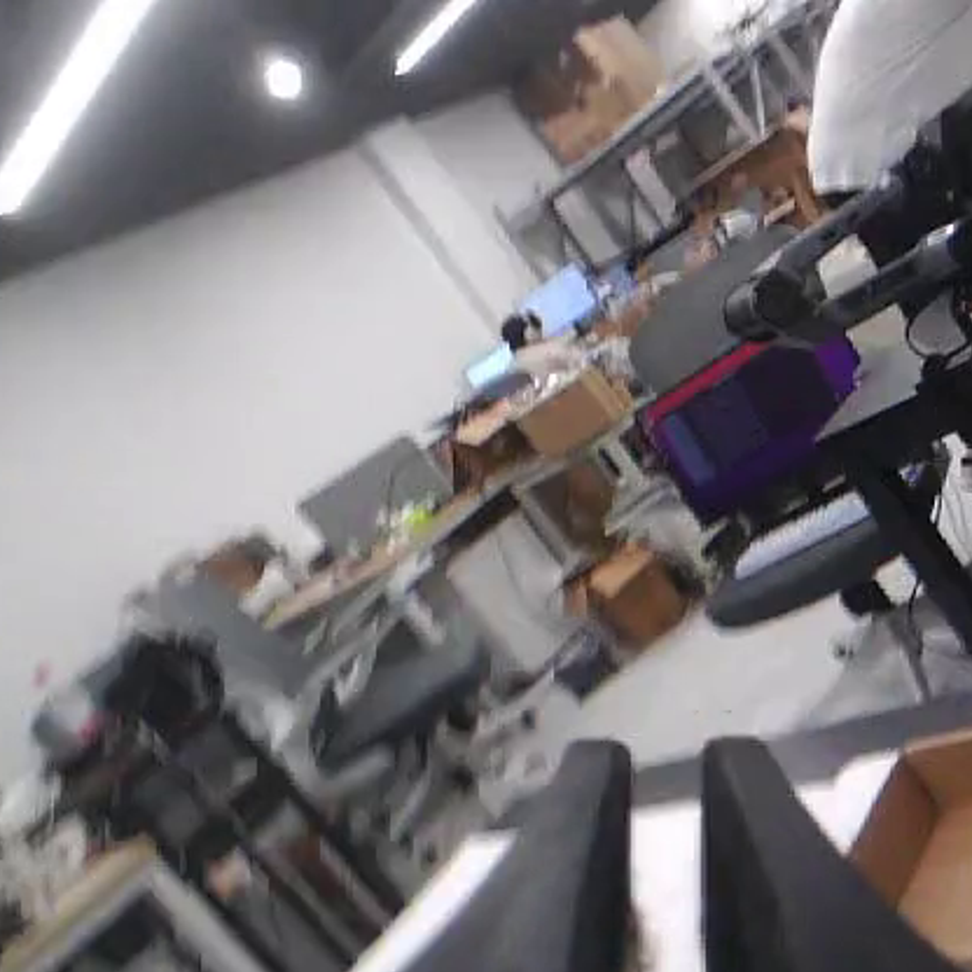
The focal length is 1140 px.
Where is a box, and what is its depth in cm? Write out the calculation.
Position in the image: (587, 407)
Opposite edges: (528, 442), (614, 385)
Size in pixels = sqrt((614 - 528)^2 + (442 - 385)^2) = 103 px
Physical size ≈ 34.4 cm
Distance = focal length * physical size / size in pixels = 1140 * 34.4 / 103 = 380.7 cm
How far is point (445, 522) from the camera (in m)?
4.029
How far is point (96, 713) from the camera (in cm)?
220.5
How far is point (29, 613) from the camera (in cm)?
439.2
